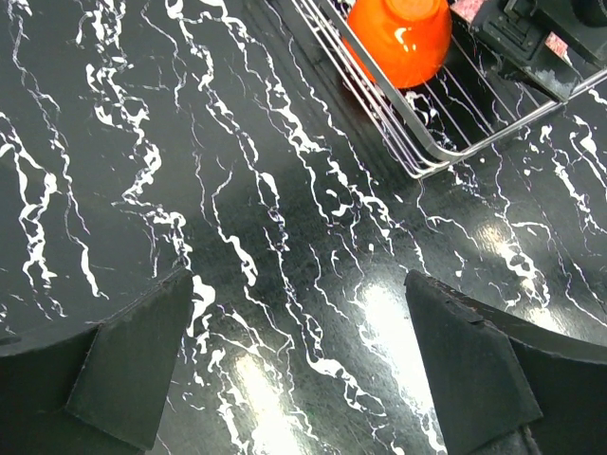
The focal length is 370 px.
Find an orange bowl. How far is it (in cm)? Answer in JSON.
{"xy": [405, 33], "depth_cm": 33.8}
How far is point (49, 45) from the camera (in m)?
0.411
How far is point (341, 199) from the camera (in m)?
0.380
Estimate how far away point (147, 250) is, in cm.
36.4
